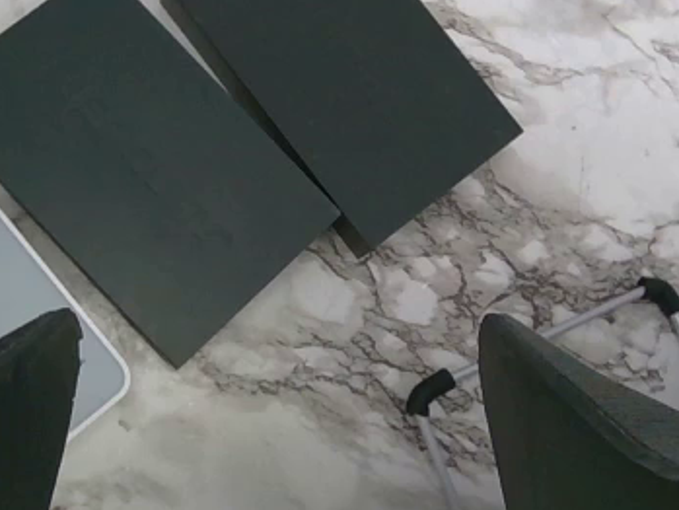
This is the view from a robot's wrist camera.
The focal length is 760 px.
The extra depth of pixel (x=643, y=127) over pixel (x=259, y=505) is 83 millimeters.
The depth of pixel (x=621, y=499) is 83 millimeters.
Pixel (x=164, y=108) appears at a camera distance of 331 millimeters.
Relative to the camera, pixel (x=397, y=291) sits at a depth of 366 millimeters.
The depth of pixel (x=621, y=92) is 417 millimeters.
In this image, the depth of pixel (x=238, y=400) is roughly 339 millimeters.
